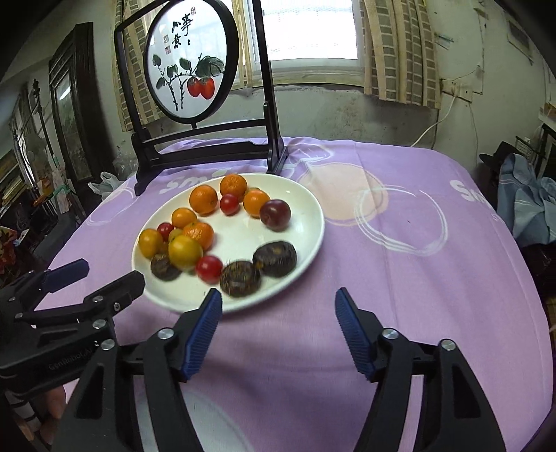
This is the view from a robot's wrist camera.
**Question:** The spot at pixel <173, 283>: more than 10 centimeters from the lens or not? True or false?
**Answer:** True.

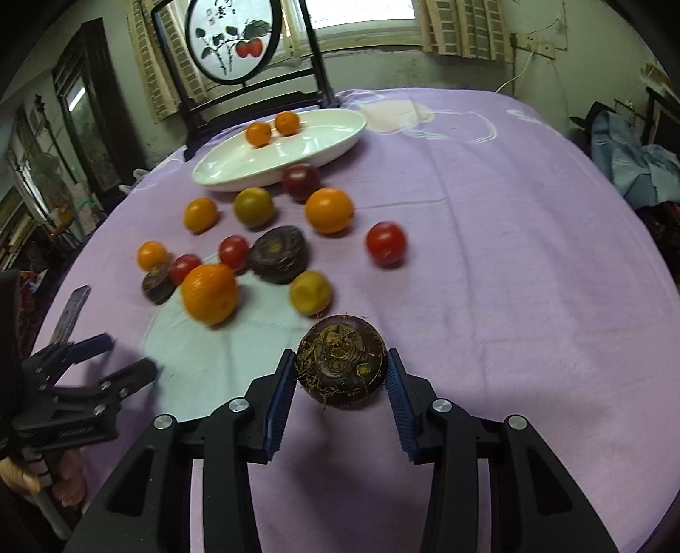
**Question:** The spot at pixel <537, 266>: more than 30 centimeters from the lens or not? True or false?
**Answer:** False.

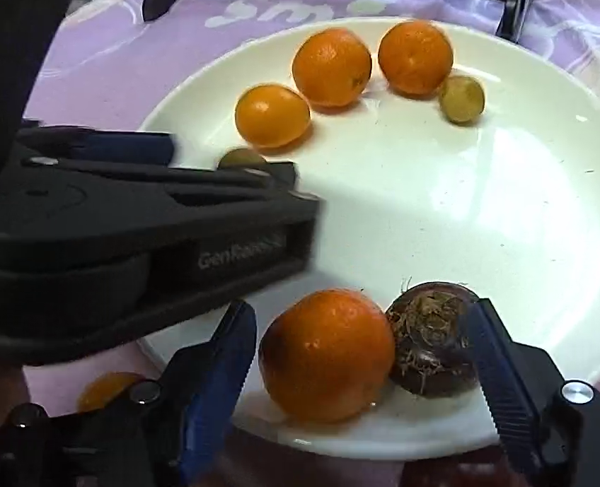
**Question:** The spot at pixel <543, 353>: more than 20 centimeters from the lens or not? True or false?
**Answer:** False.

